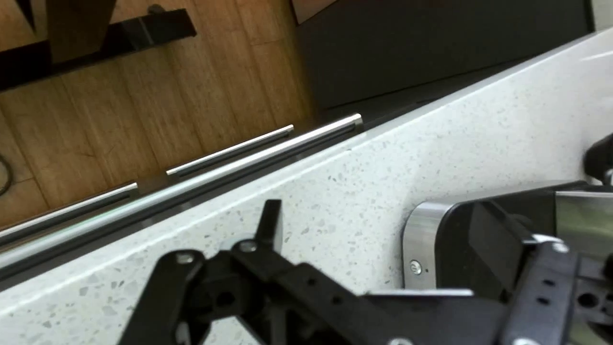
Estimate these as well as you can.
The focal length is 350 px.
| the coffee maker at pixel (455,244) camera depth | 9 inches |
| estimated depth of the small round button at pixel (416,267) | 9 inches |
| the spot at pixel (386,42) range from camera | 35 inches |
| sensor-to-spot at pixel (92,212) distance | 13 inches |
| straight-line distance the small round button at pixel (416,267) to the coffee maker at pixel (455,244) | 1 inch |
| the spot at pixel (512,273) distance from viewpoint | 5 inches |
